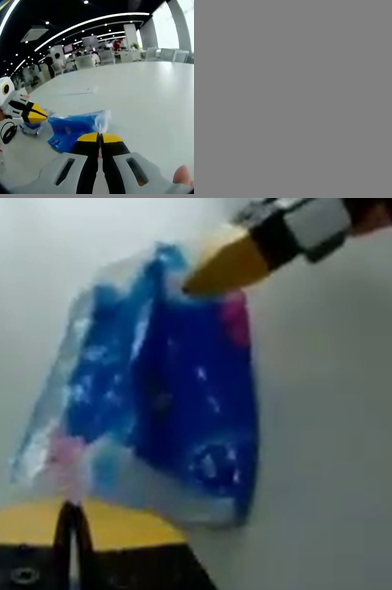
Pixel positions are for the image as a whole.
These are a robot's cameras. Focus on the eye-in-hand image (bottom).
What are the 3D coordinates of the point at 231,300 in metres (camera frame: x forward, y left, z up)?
(0.226, -0.021, 0.051)

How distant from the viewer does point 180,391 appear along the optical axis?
192mm

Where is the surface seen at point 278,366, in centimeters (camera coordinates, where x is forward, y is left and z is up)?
(23.8, -4.8, 1.4)

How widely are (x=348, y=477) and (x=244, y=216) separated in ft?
0.495

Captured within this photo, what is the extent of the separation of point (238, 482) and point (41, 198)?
57.2 centimetres

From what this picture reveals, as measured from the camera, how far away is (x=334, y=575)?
0.479ft

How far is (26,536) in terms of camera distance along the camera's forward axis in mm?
91

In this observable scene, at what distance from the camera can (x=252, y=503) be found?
0.173 metres

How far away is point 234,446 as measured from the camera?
0.181 metres

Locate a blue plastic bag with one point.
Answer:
[154,382]

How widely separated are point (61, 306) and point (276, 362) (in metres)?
0.168

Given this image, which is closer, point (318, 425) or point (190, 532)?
point (190, 532)

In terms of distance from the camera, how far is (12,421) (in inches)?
8.21

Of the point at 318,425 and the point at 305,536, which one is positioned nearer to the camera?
the point at 305,536

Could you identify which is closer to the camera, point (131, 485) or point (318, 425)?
point (131, 485)

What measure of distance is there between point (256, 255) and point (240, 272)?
1.3 centimetres

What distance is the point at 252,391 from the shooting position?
0.659ft

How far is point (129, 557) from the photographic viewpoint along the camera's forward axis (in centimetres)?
8.4
